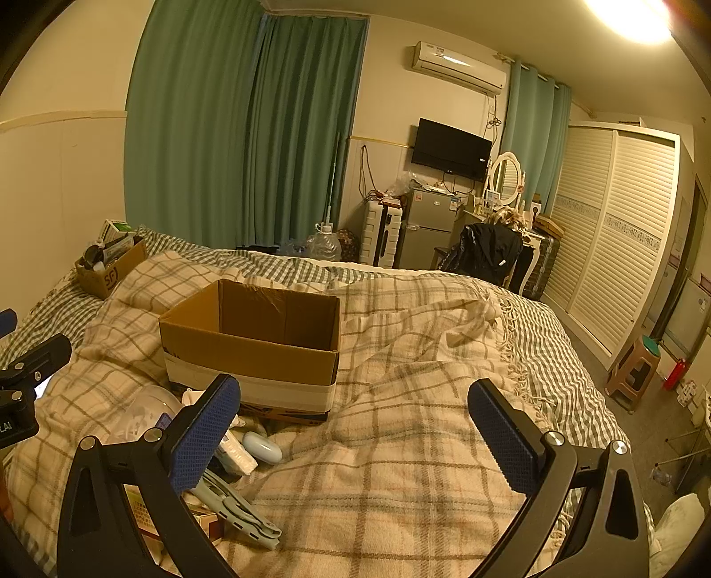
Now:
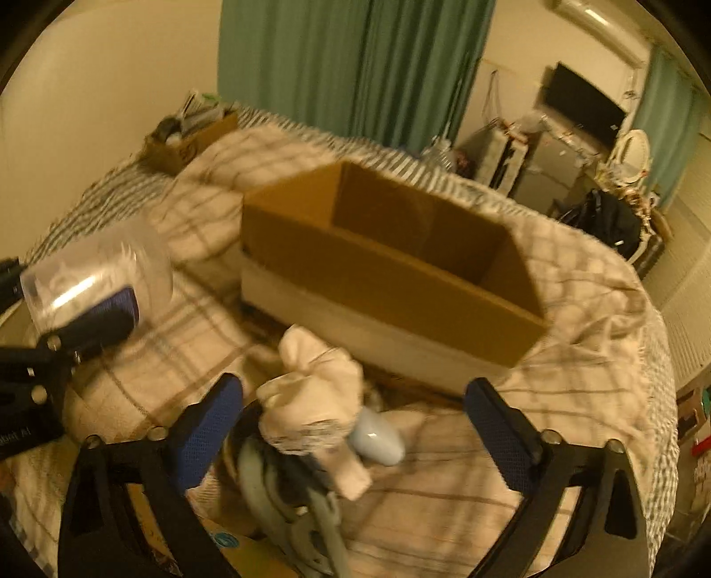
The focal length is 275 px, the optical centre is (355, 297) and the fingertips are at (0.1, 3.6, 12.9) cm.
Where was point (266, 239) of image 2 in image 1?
[175, 340]
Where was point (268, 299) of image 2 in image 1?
[184, 376]
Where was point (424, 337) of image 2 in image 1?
[278, 380]
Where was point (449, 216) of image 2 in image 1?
[294, 302]
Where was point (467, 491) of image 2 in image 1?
[314, 461]
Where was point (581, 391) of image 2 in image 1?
[414, 390]
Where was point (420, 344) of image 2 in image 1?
[276, 385]
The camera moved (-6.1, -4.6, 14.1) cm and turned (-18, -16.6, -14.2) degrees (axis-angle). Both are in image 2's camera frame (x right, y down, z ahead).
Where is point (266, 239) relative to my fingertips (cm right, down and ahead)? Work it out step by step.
In image 1: (175, 340)
Lens distortion: too large to triangulate
Depth by eye ≈ 16.6 cm
Right of the camera ≈ -5.6 cm
Down from the camera ≈ -3.7 cm
From the fingertips = (right, down, depth) - fingertips = (-5.6, -3.7, 16.6) - (0.1, 3.6, 12.9) = (-5.7, -7.3, 3.7) cm
Between the fingers? no
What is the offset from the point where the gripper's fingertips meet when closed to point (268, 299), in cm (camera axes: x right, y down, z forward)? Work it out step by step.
In image 1: (184, 376)
Lens distortion: too large to triangulate
Depth by eye ≈ 19.6 cm
Right of the camera ≈ -6.4 cm
Down from the camera ≈ 0.1 cm
From the fingertips = (right, down, depth) - fingertips = (-6.4, 0.1, 19.6) - (0.1, 3.6, 12.9) = (-6.5, -3.5, 6.7) cm
Between the fingers? no
